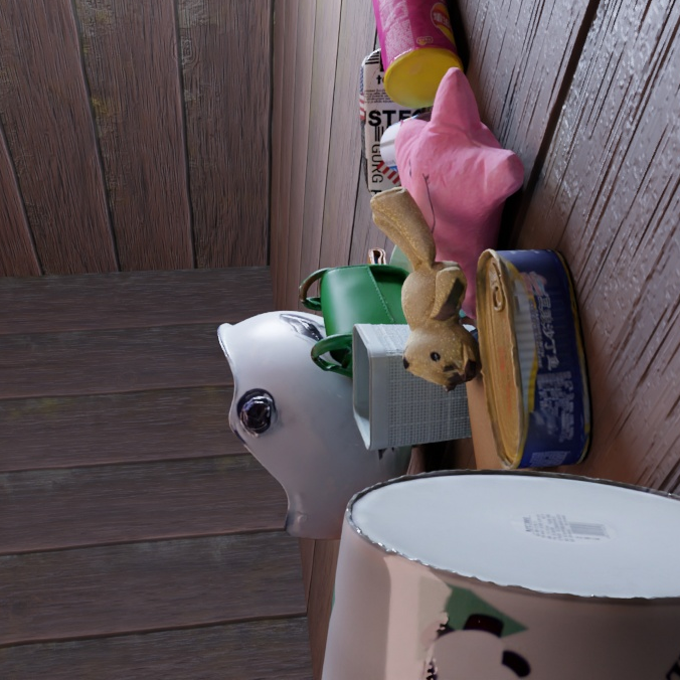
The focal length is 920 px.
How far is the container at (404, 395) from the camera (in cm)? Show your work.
Edge pixels: (397, 324), (397, 448)
Actual span ≈ 10.6 cm
Span in the image = 448 - 324 = 124 px
Distance from the camera = focal length * actual span / span in the image = 920 * 10.6 / 124 = 78.6 cm
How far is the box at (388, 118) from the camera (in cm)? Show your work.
Edge pixels: (376, 49), (388, 189)
Actual span ≈ 15.3 cm
Span in the image = sqrt((388 - 376)^2 + (189 - 49)^2) = 141 px
Distance from the camera = focal length * actual span / span in the image = 920 * 15.3 / 141 = 99.8 cm
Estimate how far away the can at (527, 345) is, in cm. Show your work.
Edge pixels: (519, 249), (545, 468)
Actual span ≈ 14.6 cm
Span in the image = sqrt((545 - 519)^2 + (468 - 249)^2) = 221 px
Distance from the camera = focal length * actual span / span in the image = 920 * 14.6 / 221 = 60.8 cm
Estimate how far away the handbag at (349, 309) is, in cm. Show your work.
Edge pixels: (350, 265), (350, 377)
Actual span ≈ 10.9 cm
Span in the image = 377 - 265 = 112 px
Distance from the camera = focal length * actual span / span in the image = 920 * 10.9 / 112 = 89.5 cm
